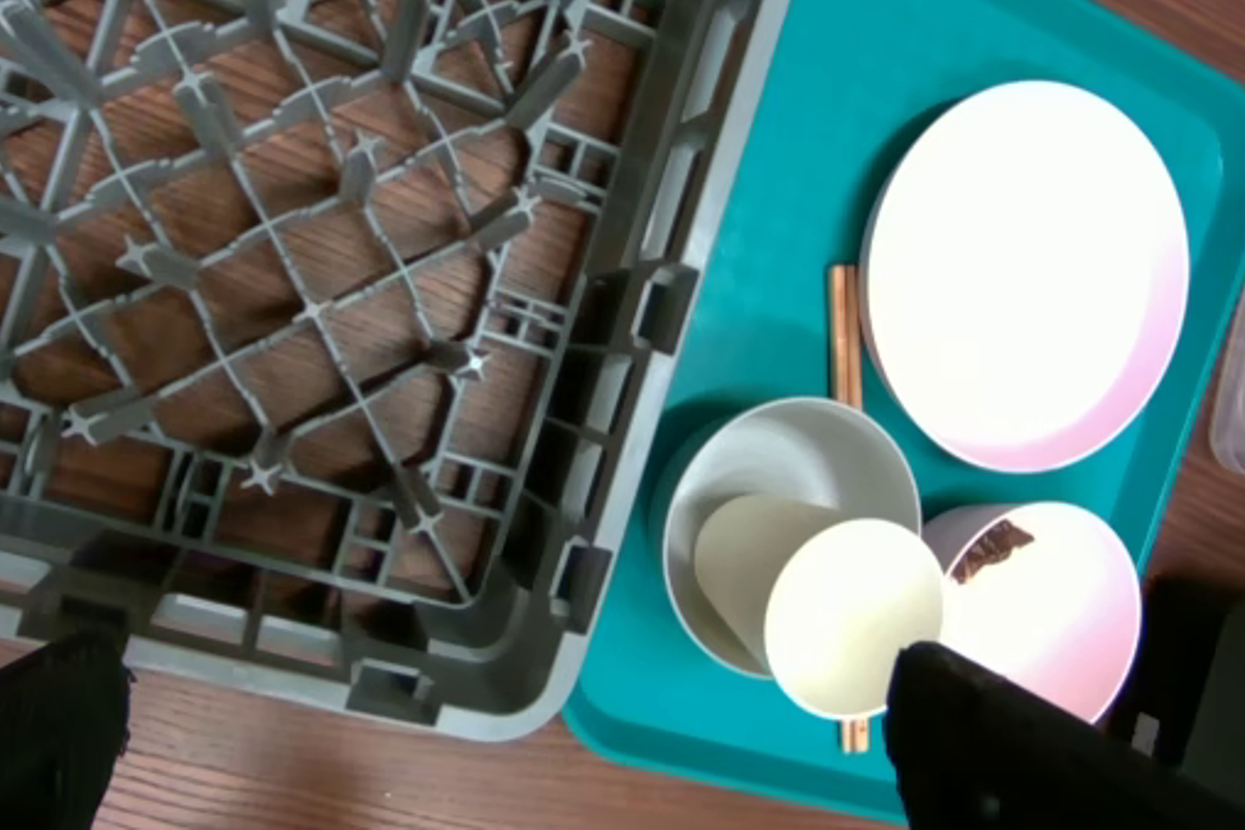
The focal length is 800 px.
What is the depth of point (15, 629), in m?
0.220
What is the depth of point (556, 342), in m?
0.337
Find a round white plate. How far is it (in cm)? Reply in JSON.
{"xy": [1025, 251], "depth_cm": 39.5}
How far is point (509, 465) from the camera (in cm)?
34.1
